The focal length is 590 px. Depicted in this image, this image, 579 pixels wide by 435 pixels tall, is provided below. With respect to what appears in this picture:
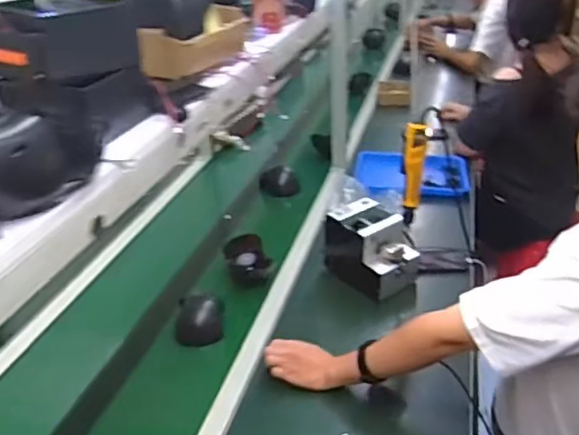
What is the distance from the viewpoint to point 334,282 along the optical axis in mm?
1318

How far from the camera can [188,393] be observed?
3.896 ft

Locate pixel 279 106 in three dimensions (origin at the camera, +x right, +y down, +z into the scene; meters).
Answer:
(-0.027, -0.447, 2.445)

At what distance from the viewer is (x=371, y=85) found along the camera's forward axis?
2466 mm

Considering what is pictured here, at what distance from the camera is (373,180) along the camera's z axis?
5.924 ft

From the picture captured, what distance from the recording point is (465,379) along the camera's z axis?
3.307 feet

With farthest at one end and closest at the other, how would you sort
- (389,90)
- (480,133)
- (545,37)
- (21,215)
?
(389,90)
(480,133)
(545,37)
(21,215)

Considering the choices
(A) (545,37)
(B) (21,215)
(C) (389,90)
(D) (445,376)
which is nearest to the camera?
(B) (21,215)

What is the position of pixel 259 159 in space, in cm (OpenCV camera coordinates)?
(-10.1, -21.5, 226.4)

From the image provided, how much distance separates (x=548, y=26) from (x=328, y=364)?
4.356ft

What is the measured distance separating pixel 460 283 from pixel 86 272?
0.892 meters

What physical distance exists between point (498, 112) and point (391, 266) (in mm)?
879

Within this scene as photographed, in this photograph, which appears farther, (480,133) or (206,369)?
(480,133)

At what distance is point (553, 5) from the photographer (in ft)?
5.774

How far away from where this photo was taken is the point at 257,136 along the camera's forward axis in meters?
2.376

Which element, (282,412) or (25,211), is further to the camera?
(282,412)

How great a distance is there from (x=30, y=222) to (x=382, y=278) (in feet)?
2.662

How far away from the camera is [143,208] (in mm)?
1676

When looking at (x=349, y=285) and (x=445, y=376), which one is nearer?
(x=445, y=376)

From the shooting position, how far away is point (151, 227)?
5.470 feet

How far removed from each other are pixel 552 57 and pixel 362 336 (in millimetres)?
1093

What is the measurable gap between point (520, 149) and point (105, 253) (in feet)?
4.197

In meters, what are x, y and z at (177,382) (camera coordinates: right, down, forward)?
(-0.217, 0.332, 1.186)
